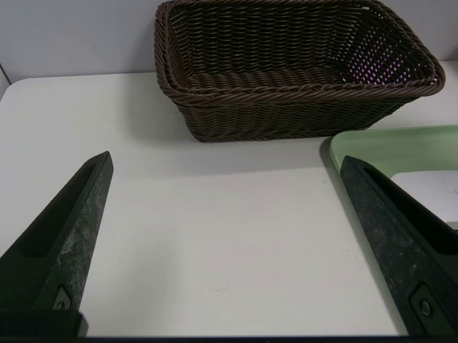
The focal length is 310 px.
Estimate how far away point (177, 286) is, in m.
0.27
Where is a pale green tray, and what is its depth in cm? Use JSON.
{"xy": [451, 146], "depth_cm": 37.9}
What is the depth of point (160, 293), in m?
0.27
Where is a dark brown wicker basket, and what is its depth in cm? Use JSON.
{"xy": [279, 68], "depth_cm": 46.2}
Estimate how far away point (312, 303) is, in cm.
26.4
